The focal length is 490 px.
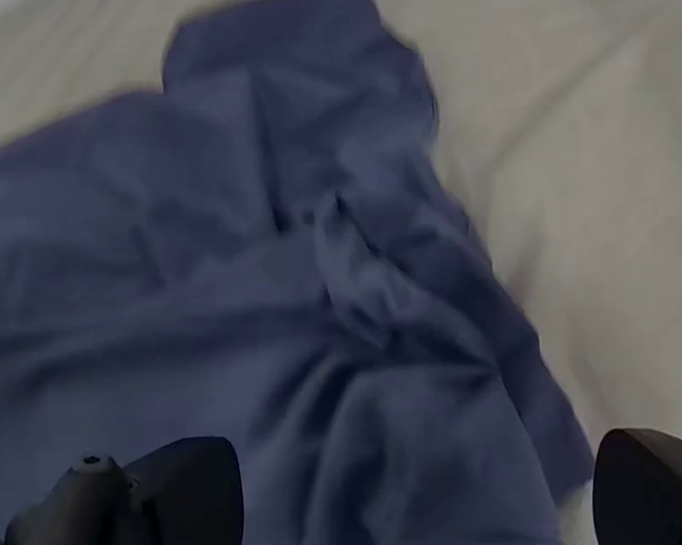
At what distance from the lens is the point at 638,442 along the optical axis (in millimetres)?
92

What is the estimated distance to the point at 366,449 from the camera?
0.174 m

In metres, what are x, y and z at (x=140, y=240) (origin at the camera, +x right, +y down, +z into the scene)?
(-0.105, -0.015, 0.243)

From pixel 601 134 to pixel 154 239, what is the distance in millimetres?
231

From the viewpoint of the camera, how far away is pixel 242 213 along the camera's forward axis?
22.6 centimetres

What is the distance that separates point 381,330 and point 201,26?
25.0cm

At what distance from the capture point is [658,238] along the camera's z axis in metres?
0.179

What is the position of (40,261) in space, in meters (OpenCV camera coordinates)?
(-0.176, -0.002, 0.256)

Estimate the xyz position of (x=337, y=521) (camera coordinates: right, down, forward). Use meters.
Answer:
(-0.004, 0.090, 0.165)

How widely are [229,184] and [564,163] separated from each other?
16.3 cm

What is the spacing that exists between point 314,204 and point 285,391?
81mm

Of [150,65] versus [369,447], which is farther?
[150,65]

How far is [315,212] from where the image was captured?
0.210m

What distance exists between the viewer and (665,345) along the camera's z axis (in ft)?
0.516

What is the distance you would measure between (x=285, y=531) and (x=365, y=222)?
0.410 ft

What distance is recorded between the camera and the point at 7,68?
19.82 inches

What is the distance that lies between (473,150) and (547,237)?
62 millimetres

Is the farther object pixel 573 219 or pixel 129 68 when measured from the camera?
pixel 129 68

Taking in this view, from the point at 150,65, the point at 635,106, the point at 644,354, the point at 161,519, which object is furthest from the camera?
the point at 150,65

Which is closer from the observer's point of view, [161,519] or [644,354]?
[161,519]

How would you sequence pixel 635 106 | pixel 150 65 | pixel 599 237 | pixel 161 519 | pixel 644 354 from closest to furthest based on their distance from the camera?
1. pixel 161 519
2. pixel 644 354
3. pixel 599 237
4. pixel 635 106
5. pixel 150 65

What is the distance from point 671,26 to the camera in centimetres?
24.1

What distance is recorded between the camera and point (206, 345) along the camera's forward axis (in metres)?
0.197
